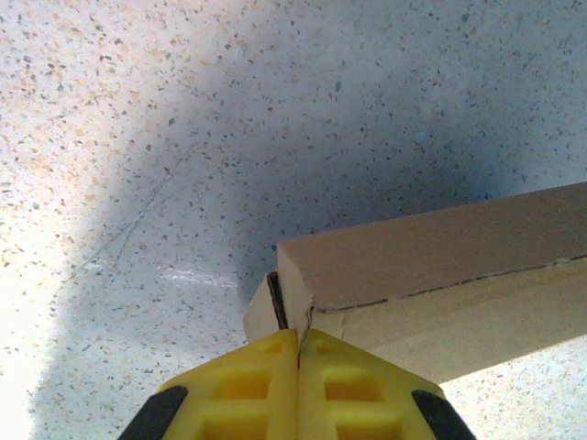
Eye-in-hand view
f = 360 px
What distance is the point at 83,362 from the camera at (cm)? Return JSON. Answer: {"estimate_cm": 23.1}
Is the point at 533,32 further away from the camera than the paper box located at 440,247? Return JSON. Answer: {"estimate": true}
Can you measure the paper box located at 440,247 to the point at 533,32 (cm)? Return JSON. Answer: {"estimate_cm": 19.9}
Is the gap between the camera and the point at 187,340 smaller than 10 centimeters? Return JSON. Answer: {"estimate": false}
